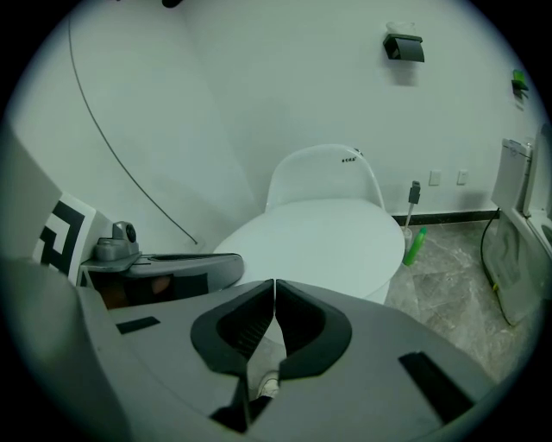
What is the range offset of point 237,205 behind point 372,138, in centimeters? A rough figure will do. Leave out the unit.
35
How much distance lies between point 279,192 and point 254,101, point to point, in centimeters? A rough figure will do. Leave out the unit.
61
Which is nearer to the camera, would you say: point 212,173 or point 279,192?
point 279,192
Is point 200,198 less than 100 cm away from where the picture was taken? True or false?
true
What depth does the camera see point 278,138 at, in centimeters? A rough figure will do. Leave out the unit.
71
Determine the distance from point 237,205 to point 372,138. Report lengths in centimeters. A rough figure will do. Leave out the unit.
91
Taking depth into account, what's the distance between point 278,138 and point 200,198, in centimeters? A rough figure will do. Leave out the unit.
56
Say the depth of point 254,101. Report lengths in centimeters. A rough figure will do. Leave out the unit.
61
